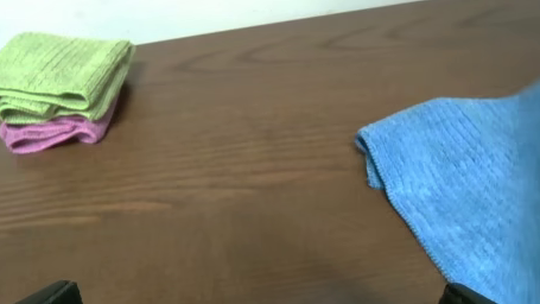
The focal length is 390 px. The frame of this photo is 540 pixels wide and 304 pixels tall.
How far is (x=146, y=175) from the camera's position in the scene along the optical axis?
0.356 meters

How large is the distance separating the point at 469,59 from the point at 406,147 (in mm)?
213

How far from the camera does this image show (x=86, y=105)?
0.375 metres

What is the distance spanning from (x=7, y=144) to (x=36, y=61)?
9.4 centimetres

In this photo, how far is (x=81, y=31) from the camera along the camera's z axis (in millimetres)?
585

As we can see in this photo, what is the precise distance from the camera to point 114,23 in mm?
586

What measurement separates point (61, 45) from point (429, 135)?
0.408 meters

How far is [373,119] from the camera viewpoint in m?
0.394

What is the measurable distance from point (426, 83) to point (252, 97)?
195mm

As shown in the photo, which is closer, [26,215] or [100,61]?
[26,215]

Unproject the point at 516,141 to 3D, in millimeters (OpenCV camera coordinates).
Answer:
(215, -9, 342)

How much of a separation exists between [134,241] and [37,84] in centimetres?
20.0

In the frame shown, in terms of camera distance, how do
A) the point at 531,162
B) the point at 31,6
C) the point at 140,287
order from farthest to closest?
the point at 31,6, the point at 531,162, the point at 140,287

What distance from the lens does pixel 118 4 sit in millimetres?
574

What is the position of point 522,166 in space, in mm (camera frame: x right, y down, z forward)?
(209, 13, 324)

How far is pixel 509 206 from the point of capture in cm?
29.4

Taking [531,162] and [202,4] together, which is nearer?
[531,162]

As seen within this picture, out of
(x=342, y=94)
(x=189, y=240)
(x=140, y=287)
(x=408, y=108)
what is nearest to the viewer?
(x=140, y=287)

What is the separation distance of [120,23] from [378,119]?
1.391 ft

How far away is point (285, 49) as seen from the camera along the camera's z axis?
0.534 metres

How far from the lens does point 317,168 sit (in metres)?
0.346

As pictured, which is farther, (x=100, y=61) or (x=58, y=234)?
(x=100, y=61)

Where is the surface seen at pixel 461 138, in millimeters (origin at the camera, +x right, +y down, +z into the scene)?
(167, -12, 344)
